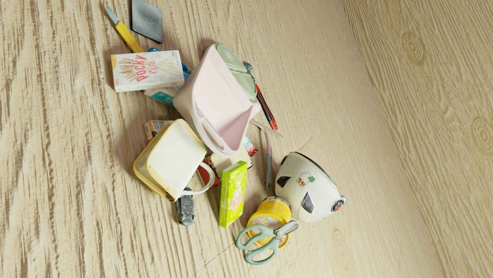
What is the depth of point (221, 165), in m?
0.914
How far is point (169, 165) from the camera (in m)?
0.770
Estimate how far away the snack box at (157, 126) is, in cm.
87.8
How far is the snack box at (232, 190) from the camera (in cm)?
90.4
